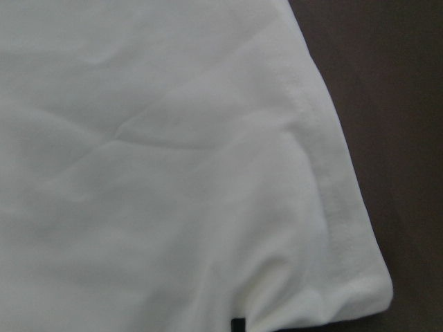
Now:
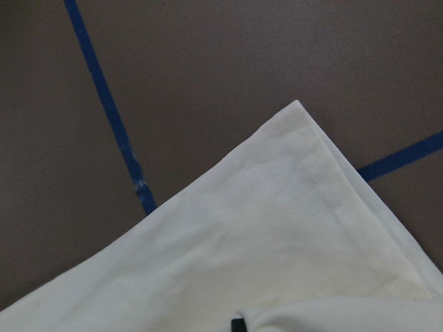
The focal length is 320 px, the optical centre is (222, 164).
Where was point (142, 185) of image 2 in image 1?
out of view
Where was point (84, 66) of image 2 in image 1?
out of view
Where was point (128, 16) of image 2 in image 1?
out of view
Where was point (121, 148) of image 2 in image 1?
out of view
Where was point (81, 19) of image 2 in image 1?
out of view
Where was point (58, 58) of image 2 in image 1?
out of view
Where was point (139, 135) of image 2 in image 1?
out of view
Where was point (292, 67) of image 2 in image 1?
out of view
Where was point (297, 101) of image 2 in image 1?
out of view
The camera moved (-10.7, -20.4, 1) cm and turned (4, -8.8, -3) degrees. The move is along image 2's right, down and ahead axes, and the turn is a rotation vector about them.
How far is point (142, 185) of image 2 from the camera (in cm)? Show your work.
In image 1: out of view, so can't triangulate
Depth ≈ 23.9 cm
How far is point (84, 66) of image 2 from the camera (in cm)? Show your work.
In image 1: out of view, so can't triangulate
Depth ≈ 26.6 cm
